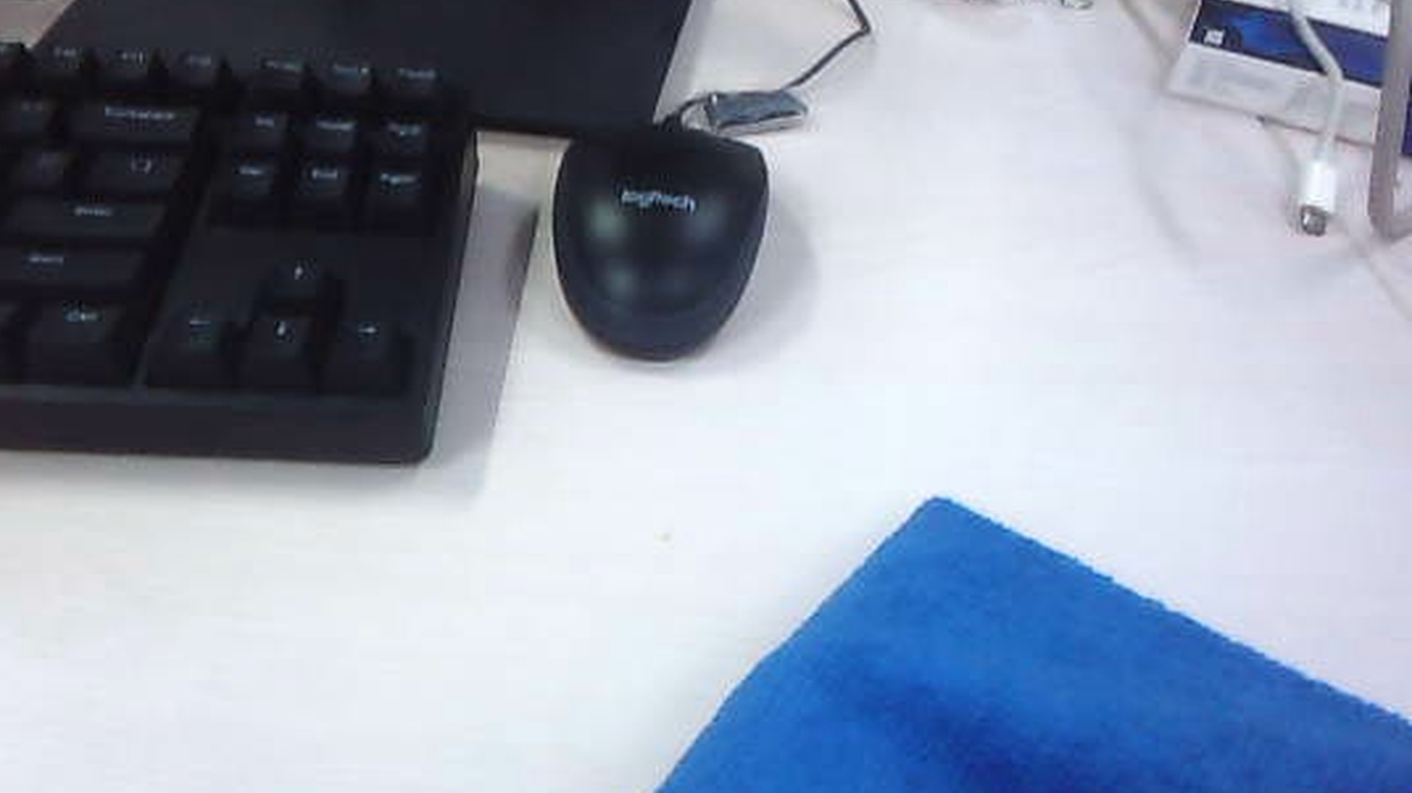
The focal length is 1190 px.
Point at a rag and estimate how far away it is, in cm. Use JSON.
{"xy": [1015, 789], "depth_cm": 19.9}
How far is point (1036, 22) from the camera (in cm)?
51.4
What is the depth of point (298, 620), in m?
0.253
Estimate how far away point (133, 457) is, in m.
0.287
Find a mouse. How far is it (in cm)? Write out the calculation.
Location: (659, 238)
Endpoints: (551, 230), (759, 244)
Span in pixels = sqrt((759 - 551)**2 + (244 - 230)**2) = 208 px
Real span ~ 5.7 cm
Depth = focal length * real span / span in pixels = 1190 * 5.7 / 208 = 32.6 cm
